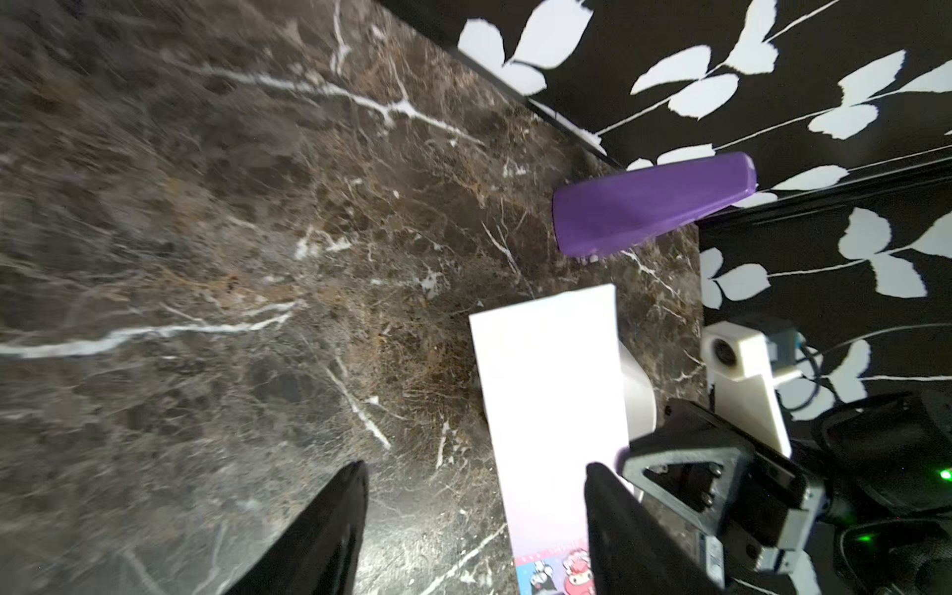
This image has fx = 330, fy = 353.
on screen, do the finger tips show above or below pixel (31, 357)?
below
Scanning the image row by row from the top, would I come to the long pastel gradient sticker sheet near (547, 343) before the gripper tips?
yes
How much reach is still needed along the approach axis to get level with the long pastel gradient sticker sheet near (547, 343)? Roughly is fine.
11 cm
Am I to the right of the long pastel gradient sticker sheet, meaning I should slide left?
no
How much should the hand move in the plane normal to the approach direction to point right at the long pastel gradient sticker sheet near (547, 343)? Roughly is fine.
5 cm to the right, then 3 cm down
